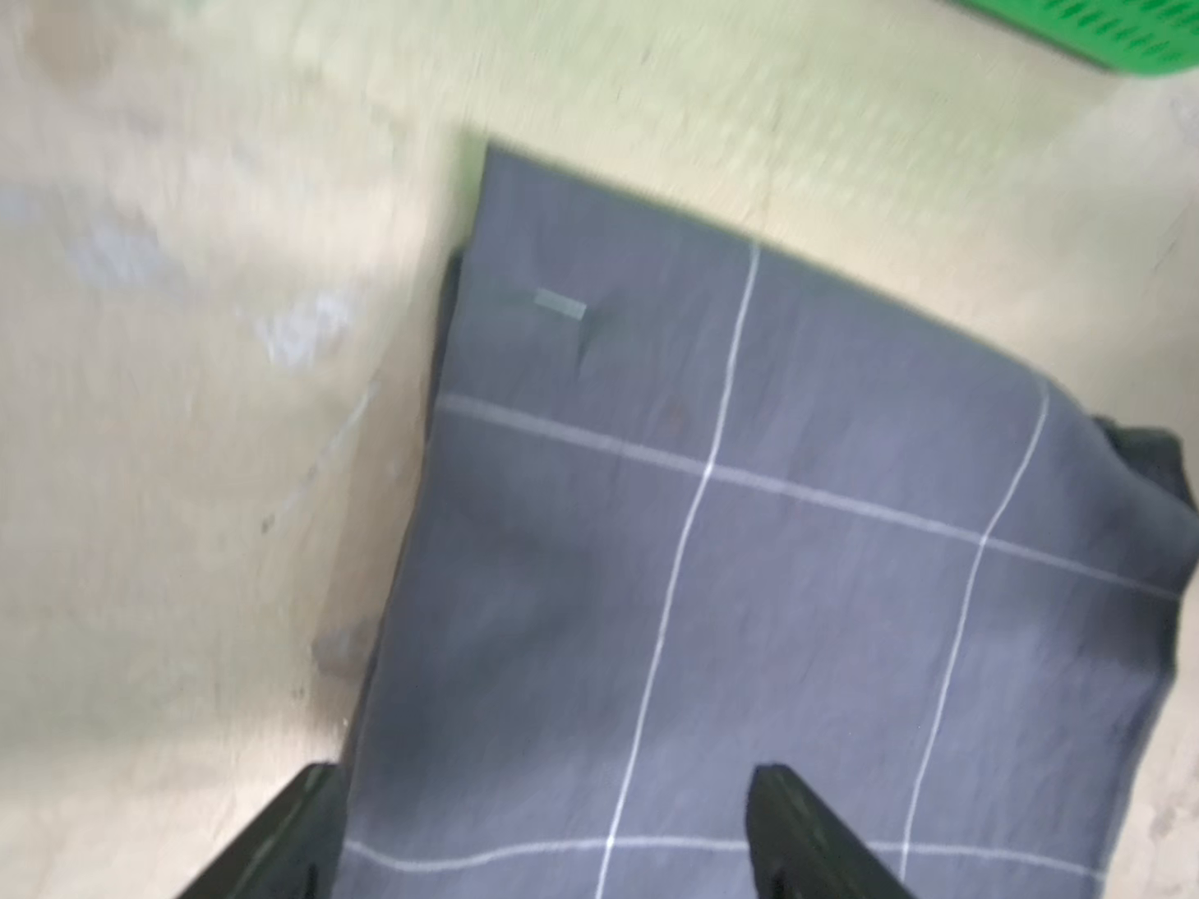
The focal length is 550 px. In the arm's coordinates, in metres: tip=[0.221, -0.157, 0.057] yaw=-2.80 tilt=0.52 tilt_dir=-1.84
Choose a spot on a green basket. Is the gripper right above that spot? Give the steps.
Green basket: at (1139, 35)
Going straight down, the gripper lands at: (516, 717)
Error right in the picture ≈ 0.182 m
Error up in the picture ≈ 0.167 m
Picture right, in the arm's axes = (cos(yaw), sin(yaw)) = (cos(-2.80), sin(-2.80)) = (-0.942, -0.335)
Picture up, in the arm's axes = (-sin(yaw), cos(yaw)) = (0.335, -0.942)
Move = error right · picture right + error up · picture up = 0.182 · (-0.942, -0.335) + 0.167 · (0.335, -0.942) = (-0.115, -0.218) m
Goal = tip + move = (0.221, -0.157) + (-0.115, -0.218) = (0.106, -0.375) m
Length of the move = √((-0.115)² + (-0.218)²) = 0.246 m
Lined up (within 0.02 m)? 0.246 ≥ 0.02, so no
